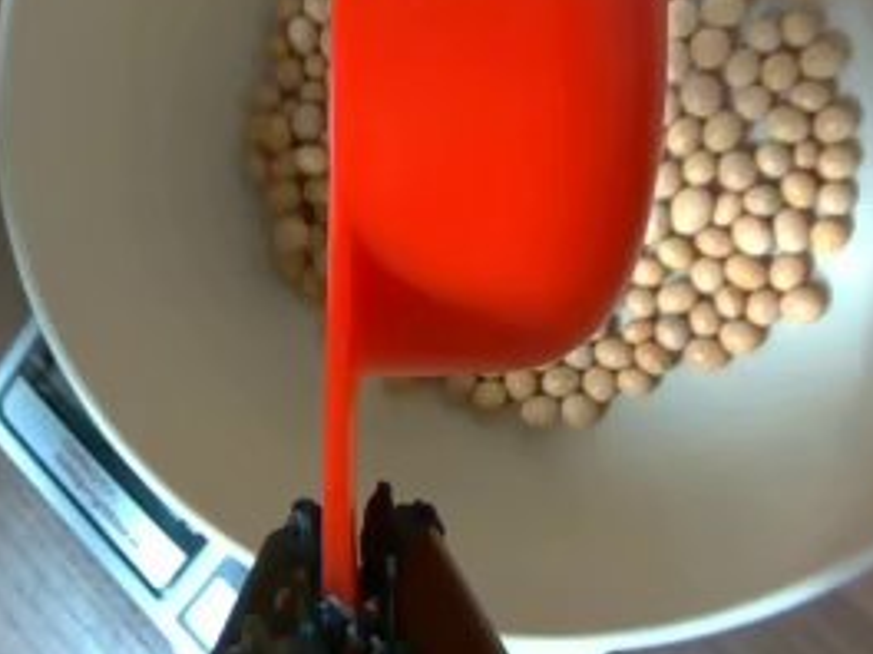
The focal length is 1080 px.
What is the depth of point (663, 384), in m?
0.201
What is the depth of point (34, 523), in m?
0.295
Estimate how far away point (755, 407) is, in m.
0.184
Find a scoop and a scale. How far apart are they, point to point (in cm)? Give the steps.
Scoop: pixel (497, 64), depth ≈ 9.2 cm
Scale: pixel (180, 573), depth ≈ 26.1 cm
Offset in the image plane ≈ 11.0 cm
Depth offset = 26.1 - 9.2 = 16.9 cm
Straight-line distance = sqrt(offset in the image plane^2 + depth offset^2) = sqrt(11.0^2 + 16.9^2) = 20.2 cm
